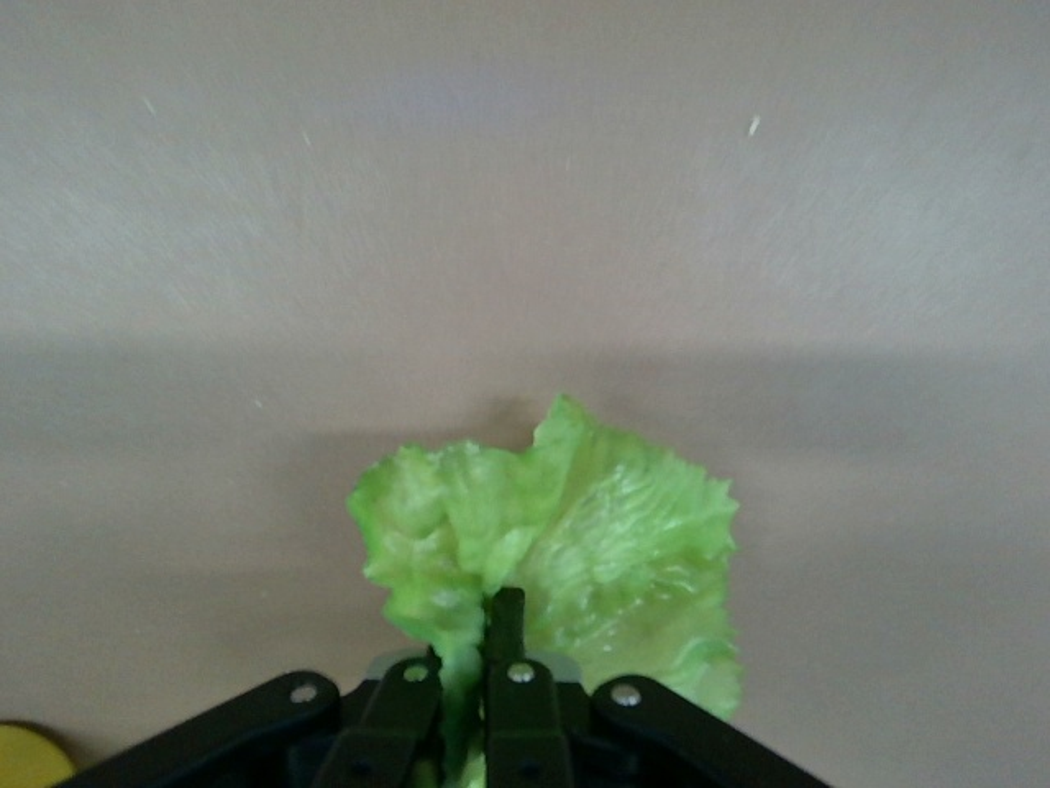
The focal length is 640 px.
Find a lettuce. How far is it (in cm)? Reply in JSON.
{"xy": [611, 529], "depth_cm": 15.6}
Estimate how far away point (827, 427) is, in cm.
18.3
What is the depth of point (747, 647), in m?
0.193
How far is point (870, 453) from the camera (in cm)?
18.4
